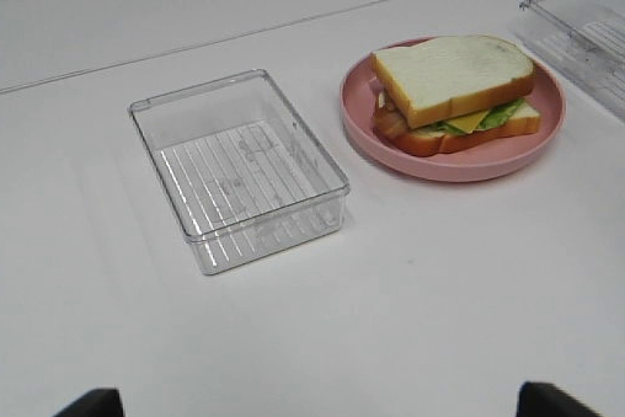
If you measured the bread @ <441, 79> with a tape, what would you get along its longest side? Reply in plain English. It's 13.4 cm long.
